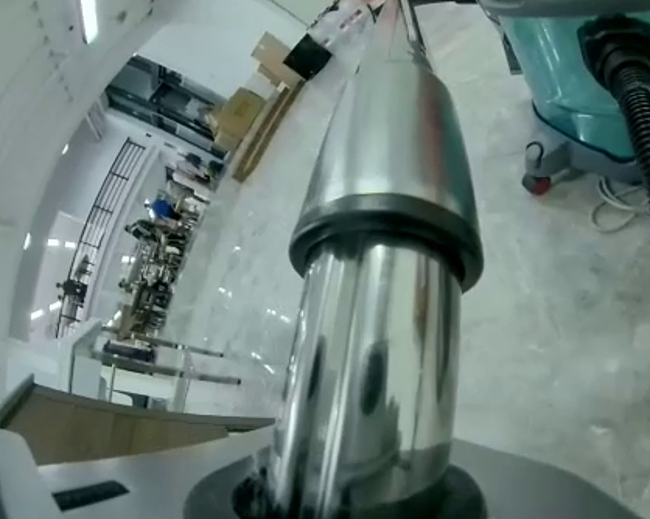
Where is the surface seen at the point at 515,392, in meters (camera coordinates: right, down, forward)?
(0.297, 0.195, 0.262)

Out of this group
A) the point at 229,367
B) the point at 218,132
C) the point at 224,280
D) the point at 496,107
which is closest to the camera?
the point at 496,107

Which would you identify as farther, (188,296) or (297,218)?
(188,296)

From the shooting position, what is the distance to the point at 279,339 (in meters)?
0.883

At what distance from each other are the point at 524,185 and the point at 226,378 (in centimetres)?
127.9

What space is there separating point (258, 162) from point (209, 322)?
2216 mm

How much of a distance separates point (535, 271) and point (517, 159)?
0.270 metres

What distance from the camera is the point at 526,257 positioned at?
341 mm

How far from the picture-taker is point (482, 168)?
48.5 cm

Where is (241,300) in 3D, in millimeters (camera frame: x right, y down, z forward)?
(-526, 248, 1429)

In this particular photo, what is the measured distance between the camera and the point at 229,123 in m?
3.979

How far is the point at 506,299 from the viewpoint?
341 mm

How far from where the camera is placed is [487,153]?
1.604 feet

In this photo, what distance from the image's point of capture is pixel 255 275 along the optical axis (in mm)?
1389

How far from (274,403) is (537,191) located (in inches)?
37.75

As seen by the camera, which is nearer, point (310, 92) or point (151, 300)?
point (310, 92)

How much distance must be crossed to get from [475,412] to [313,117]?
221.7 centimetres

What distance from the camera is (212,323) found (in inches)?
73.53

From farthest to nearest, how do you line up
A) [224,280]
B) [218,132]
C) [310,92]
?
[218,132] > [310,92] > [224,280]

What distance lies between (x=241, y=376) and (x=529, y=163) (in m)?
1.282

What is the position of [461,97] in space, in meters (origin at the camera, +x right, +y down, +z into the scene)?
(0.418, -0.538, 0.636)

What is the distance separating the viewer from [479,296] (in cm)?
38.2

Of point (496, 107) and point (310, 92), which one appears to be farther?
point (310, 92)
